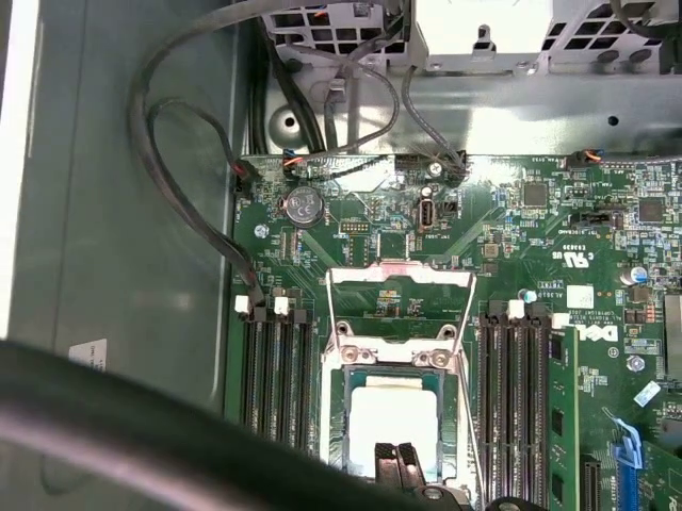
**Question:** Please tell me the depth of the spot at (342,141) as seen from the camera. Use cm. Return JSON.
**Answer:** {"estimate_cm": 25.2}

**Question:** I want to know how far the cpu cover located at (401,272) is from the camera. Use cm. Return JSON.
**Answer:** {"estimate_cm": 22.0}

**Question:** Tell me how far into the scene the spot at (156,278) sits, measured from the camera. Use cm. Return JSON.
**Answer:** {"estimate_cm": 16.3}

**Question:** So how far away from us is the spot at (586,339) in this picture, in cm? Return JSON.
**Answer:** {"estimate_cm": 21.4}

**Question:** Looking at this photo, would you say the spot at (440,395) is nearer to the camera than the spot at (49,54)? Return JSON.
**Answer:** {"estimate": false}

